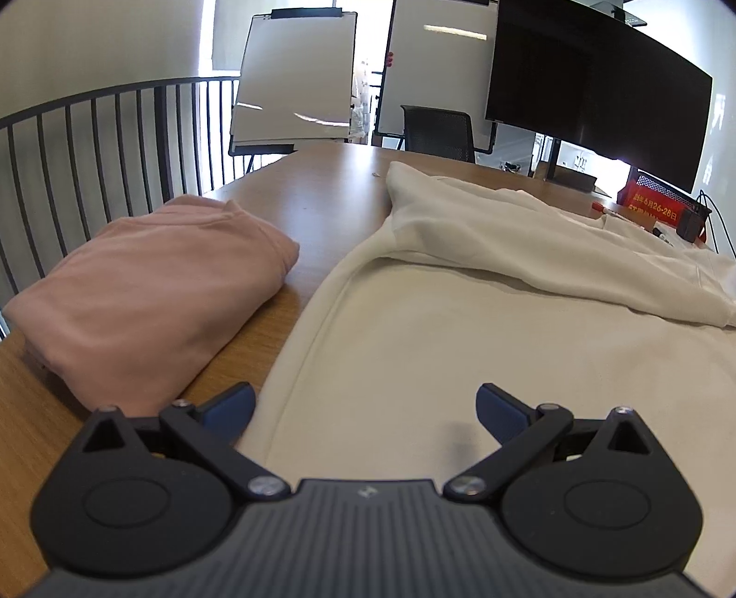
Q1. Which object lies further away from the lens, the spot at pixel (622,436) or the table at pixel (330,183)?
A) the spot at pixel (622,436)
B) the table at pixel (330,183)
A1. B)

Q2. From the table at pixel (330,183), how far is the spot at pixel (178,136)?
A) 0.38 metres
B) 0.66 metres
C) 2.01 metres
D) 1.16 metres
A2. D)

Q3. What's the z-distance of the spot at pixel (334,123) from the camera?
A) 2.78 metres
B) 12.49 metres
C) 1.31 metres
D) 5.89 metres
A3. C)

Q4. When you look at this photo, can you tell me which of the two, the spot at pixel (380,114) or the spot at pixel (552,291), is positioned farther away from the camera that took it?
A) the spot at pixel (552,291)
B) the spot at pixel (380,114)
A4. B)

